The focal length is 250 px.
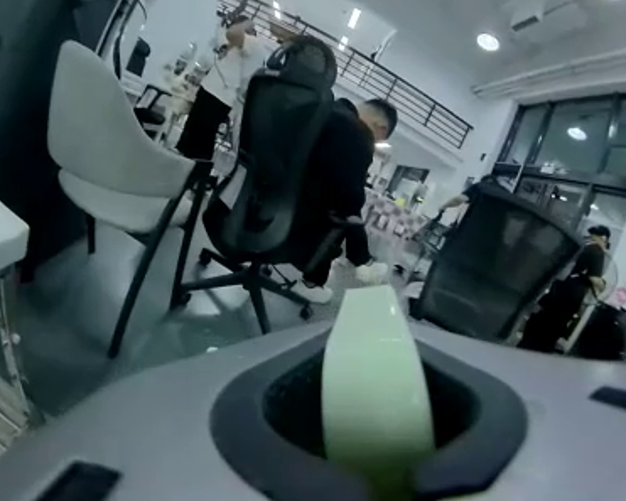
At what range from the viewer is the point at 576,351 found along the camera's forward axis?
1.91m

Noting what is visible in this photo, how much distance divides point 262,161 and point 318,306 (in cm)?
96.7

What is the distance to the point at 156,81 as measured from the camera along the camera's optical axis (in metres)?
2.65

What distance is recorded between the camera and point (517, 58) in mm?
3644

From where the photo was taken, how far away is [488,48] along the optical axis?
3603mm

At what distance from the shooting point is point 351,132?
2.588ft

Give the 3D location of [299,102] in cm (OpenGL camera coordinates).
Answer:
(-5.5, 45.6, -71.0)

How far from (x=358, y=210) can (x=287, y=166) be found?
33.9cm

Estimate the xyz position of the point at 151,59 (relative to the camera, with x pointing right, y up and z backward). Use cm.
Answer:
(-199.7, 205.6, -225.5)

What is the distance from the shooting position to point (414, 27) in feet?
13.82

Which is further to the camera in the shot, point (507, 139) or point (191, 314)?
point (507, 139)

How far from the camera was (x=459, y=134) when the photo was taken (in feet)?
17.89

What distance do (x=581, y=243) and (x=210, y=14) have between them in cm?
482.1

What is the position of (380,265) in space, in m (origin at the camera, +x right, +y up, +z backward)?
(0.425, -0.105, -1.604)

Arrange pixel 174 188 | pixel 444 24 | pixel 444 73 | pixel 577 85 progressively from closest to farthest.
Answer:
pixel 174 188, pixel 577 85, pixel 444 24, pixel 444 73

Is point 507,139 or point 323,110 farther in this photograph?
point 507,139

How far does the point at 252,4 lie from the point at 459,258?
277.39 inches

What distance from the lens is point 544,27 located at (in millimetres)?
2419

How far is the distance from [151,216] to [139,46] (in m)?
2.71

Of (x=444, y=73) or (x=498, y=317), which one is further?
(x=444, y=73)

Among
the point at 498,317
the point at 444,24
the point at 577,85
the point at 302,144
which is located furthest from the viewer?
the point at 444,24

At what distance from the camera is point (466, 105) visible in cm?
517.2

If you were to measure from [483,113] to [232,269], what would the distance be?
712.1 cm
